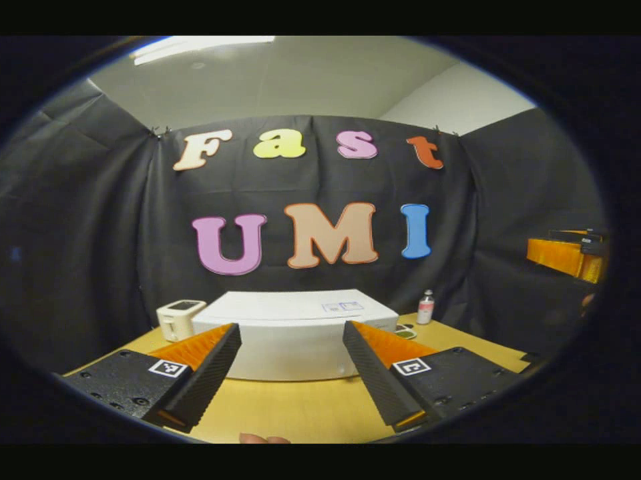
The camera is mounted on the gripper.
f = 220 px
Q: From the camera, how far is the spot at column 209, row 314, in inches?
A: 15.6 in.
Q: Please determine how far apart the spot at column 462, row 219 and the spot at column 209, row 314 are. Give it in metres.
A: 1.050 m.
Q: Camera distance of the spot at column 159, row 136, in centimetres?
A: 69.3 cm.
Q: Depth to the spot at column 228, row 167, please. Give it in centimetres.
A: 78.9 cm.
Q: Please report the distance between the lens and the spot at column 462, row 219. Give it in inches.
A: 32.8 in.
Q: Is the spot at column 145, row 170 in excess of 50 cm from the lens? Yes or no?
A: Yes.
